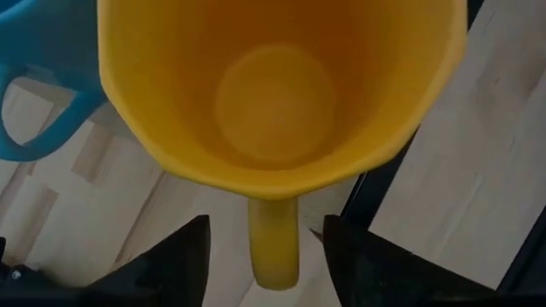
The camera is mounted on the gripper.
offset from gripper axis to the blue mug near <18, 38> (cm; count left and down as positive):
7.5, -6.3
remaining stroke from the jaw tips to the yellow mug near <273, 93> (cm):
6.4
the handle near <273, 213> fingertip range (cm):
2.3
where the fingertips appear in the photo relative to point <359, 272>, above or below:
above
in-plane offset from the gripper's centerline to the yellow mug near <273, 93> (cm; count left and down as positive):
-0.5, -4.2
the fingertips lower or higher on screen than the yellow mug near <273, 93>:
lower
